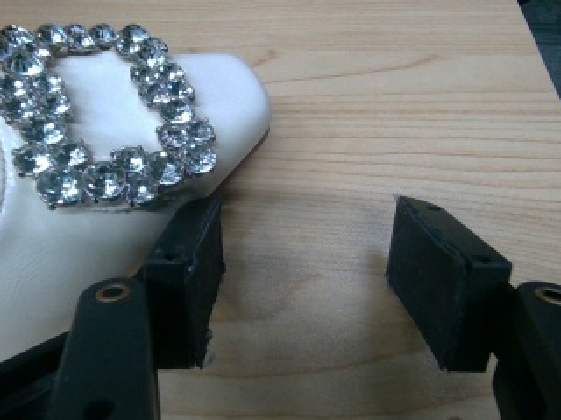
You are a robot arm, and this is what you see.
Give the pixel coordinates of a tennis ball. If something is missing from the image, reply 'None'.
None
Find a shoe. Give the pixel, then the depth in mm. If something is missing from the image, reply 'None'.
(30, 217), 81 millimeters
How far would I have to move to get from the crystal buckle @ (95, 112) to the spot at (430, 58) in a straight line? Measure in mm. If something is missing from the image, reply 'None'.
130
